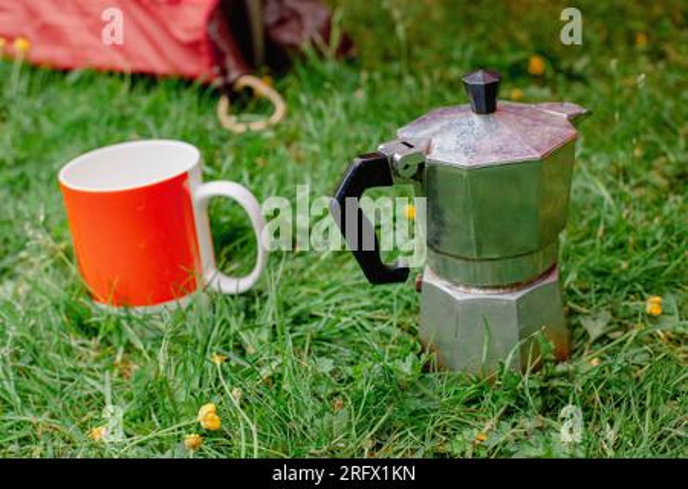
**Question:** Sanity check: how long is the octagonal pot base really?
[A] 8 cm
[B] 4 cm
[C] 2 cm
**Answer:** [A] 8 cm

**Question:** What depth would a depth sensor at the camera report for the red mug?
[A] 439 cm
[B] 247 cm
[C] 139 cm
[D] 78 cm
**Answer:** [D] 78 cm

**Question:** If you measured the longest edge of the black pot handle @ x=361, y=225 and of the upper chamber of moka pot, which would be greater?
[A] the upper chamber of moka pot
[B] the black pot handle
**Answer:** [A] the upper chamber of moka pot

